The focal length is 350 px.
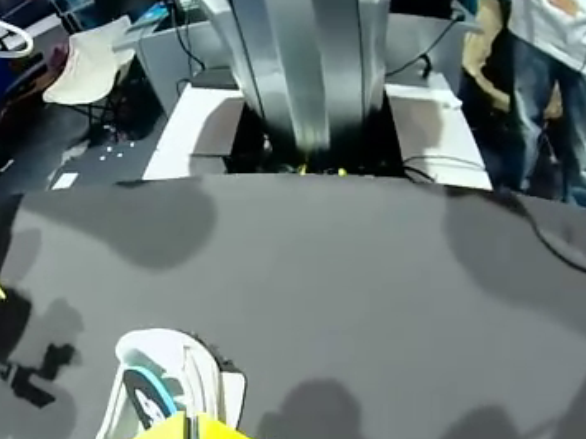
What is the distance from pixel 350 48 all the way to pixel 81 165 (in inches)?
69.76

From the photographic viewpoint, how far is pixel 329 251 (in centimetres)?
37.5

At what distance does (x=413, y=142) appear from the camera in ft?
2.576

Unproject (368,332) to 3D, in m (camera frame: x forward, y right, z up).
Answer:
(0.316, 0.075, -0.103)

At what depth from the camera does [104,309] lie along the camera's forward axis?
13.86 inches

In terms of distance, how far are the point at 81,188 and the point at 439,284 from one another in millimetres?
525

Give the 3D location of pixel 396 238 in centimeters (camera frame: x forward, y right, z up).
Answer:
(37.8, 11.6, -1.7)

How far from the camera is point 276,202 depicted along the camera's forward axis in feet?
1.391

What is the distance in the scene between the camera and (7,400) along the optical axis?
0.913 ft

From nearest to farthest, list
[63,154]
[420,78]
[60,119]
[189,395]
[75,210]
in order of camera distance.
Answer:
1. [189,395]
2. [75,210]
3. [420,78]
4. [63,154]
5. [60,119]

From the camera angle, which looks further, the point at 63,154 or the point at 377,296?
the point at 63,154

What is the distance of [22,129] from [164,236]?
9.703 feet

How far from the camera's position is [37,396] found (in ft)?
0.931

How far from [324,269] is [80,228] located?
34.7 centimetres

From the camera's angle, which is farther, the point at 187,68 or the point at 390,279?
the point at 187,68

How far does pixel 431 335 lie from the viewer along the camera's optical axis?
1.010ft

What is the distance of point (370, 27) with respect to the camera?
60.4 centimetres

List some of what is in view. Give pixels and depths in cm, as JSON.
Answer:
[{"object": "sneaker", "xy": [172, 378], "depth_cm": 20.8}]
